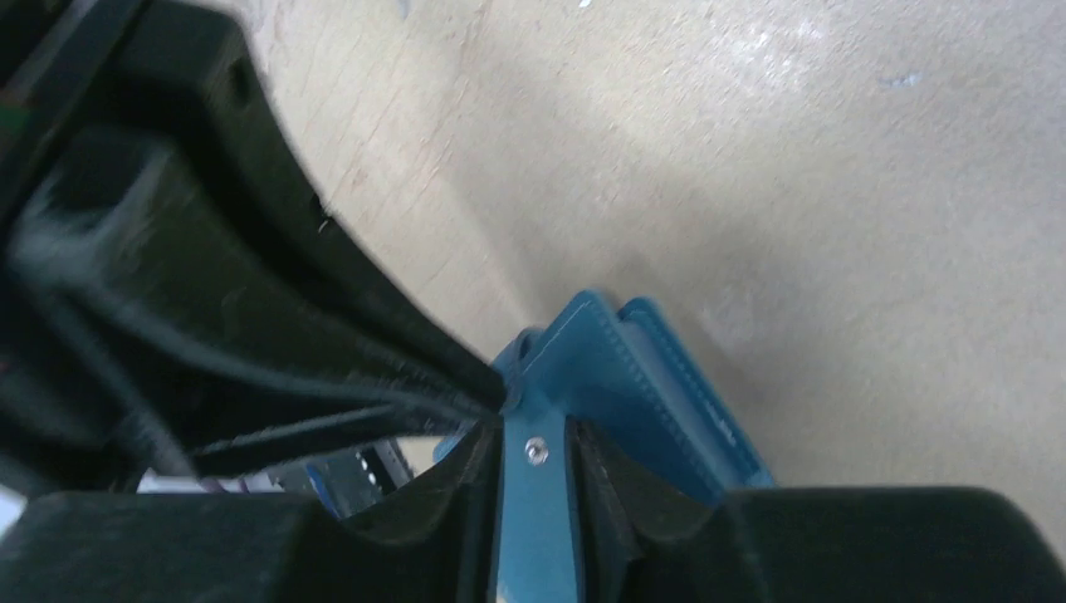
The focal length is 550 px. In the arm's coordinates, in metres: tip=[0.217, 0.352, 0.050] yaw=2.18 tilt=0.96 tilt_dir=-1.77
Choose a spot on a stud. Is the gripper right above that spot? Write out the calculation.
Stud: at (537, 450)
Going straight down, the gripper lands at: (619, 411)
Offset right in the picture ≈ -0.013 m
Offset up in the picture ≈ -0.010 m
Picture right, in the arm's axes = (cos(yaw), sin(yaw)) = (cos(2.18), sin(2.18)) = (-0.572, 0.820)
Picture up, in the arm's axes = (-sin(yaw), cos(yaw)) = (-0.820, -0.572)
Move = offset right · picture right + offset up · picture up = -0.013 · (-0.572, 0.820) + (-0.010) · (-0.820, -0.572) = (0.016, -0.005) m
New position = tip + move = (0.217, 0.352) + (0.016, -0.005) = (0.233, 0.347) m
Distance to move = √(0.016² + (-0.005)²) = 0.017 m
Lined up (within 0.02 m)? 0.017 < 0.02, so yes
